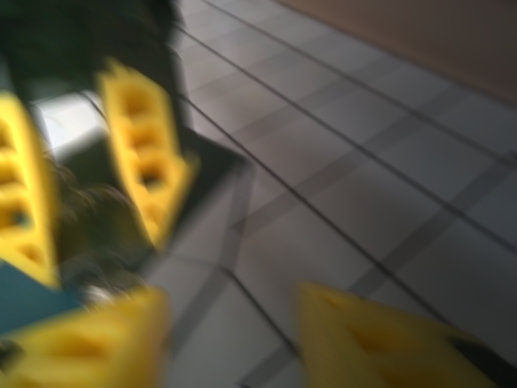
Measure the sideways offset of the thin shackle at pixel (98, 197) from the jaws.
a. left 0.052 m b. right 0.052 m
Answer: a
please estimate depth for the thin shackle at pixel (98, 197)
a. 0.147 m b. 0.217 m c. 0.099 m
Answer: a
